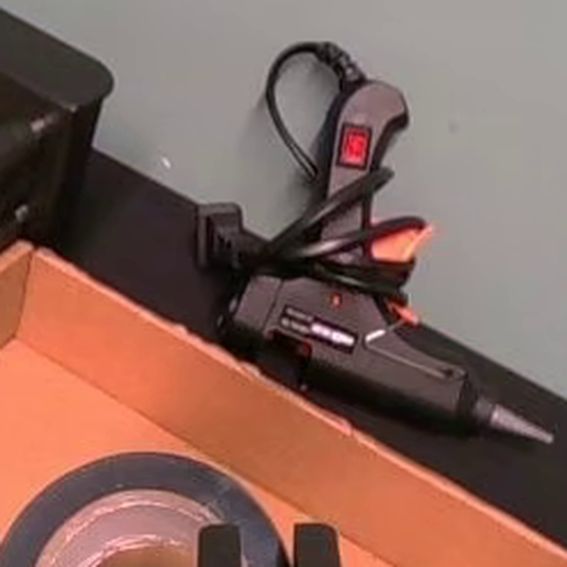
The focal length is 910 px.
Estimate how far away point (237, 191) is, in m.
0.38
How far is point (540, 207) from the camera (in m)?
0.33
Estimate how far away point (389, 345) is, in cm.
31.6
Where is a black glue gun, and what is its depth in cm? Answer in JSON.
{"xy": [324, 297], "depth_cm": 31.8}
